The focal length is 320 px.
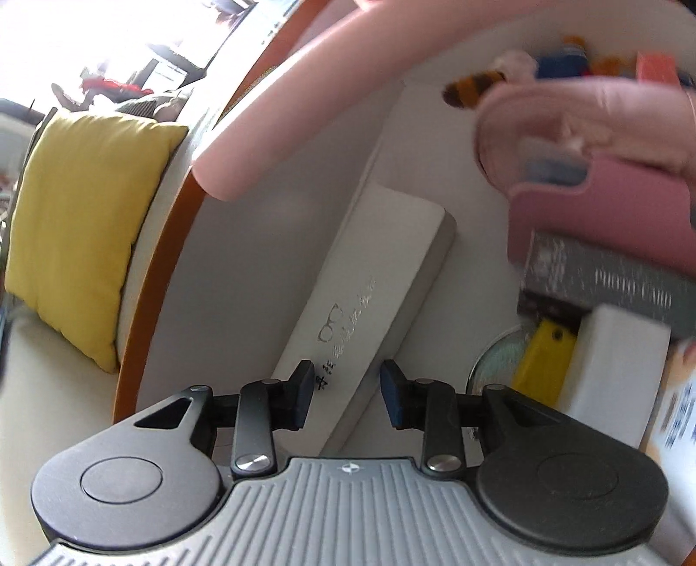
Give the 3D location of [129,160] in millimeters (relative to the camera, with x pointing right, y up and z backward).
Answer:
(-380, 235, -440)

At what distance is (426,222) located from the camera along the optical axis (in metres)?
0.160

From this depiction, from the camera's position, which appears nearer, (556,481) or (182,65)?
(556,481)

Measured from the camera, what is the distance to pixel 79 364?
0.425m

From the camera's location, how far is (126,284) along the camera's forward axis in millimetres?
454

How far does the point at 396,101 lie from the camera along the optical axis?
0.196m

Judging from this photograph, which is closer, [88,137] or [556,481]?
[556,481]

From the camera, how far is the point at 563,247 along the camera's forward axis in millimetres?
94

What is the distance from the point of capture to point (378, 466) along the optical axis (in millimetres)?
63

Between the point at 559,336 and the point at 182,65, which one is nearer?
the point at 559,336

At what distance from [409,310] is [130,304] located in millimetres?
457

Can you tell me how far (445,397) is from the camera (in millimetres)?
93

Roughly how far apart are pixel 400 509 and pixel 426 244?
130mm

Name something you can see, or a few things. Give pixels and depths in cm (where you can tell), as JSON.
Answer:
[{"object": "long white glasses box", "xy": [370, 283]}, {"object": "grey photo card box", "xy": [609, 287], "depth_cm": 8.2}, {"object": "pink tube", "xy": [304, 109]}, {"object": "orange-rimmed box", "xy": [147, 304]}, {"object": "pink case", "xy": [600, 209]}]

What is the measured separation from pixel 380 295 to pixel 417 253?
0.094ft

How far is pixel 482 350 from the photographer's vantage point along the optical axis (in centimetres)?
14.4

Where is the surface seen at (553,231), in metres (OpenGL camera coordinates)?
(0.075, 0.023, -0.101)

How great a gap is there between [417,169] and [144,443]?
185 millimetres
